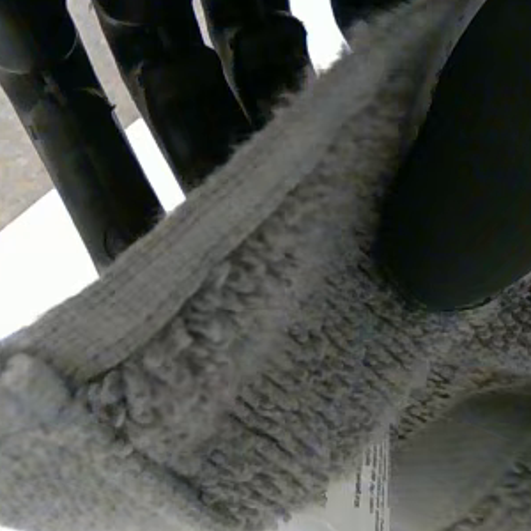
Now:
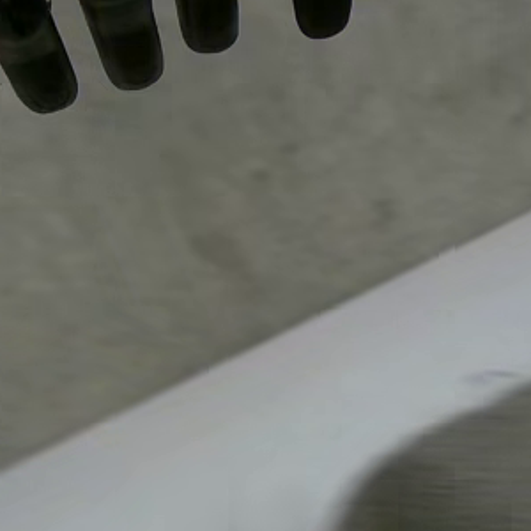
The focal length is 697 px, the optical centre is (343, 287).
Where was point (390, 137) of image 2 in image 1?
out of view
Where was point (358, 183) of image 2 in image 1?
out of view
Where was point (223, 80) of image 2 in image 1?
out of view
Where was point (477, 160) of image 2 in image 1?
out of view
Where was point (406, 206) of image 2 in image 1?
out of view
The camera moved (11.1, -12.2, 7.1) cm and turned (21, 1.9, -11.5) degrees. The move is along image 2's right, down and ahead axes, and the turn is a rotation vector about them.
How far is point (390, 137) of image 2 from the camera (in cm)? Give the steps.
Match in image 1: out of view, so can't triangulate
Depth ≈ 73.4 cm
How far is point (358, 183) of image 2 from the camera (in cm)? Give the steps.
Match in image 1: out of view, so can't triangulate
Depth ≈ 72.5 cm
